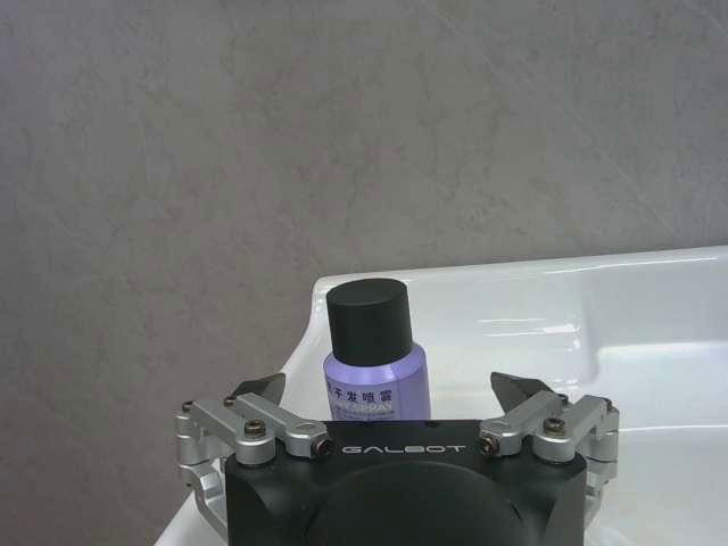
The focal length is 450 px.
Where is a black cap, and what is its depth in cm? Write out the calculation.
Pixel: (370, 327)
Edge pixels: (330, 326), (408, 318)
Span in the image = sqrt((408 - 330)^2 + (326 - 318)^2) = 78 px
Actual span ≈ 3.1 cm
Distance from the camera = focal length * actual span / span in the image = 450 * 3.1 / 78 = 17.9 cm
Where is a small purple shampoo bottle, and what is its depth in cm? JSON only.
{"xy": [375, 370], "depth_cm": 17.3}
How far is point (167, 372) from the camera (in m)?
0.47
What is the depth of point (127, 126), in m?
0.39
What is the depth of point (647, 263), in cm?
32.7
